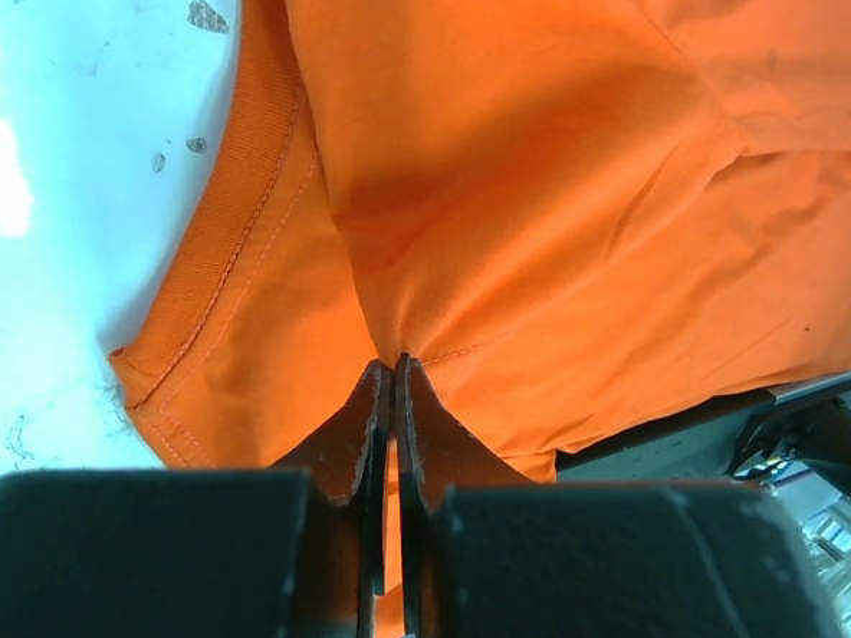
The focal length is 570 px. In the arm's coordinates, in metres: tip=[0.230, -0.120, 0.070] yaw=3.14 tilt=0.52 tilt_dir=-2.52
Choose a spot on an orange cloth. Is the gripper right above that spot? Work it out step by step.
Orange cloth: pixel (555, 176)
Spot straight below the gripper: (361, 323)
Error right in the image ≈ 0.073 m
Error up in the image ≈ 0.030 m
Image right, in the arm's axes = (cos(yaw), sin(yaw)) = (cos(3.14), sin(3.14)) = (-1.000, 0.002)
Image up, in the arm's axes = (-sin(yaw), cos(yaw)) = (-0.002, -1.000)
Move = error right × image right + error up × image up = 0.073 × (-1.000, 0.002) + 0.030 × (-0.002, -1.000) = (-0.073, -0.030) m
Goal = tip + move = (0.230, -0.120) + (-0.073, -0.030) = (0.157, -0.150) m
Length of the move = √((-0.073)² + (-0.030)²) = 0.079 m
Lined up (within 0.02 m)? 0.079 ≥ 0.02, so no
